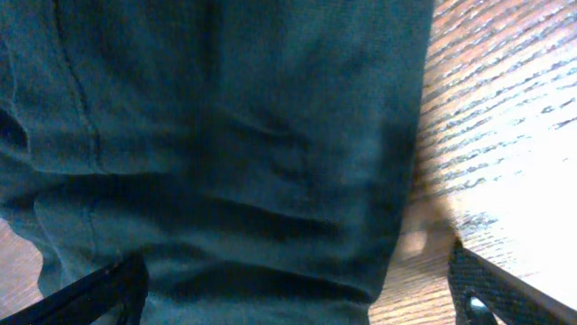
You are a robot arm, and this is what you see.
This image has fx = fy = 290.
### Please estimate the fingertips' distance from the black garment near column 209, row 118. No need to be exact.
about 0.05 m

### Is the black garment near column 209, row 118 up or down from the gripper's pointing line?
up

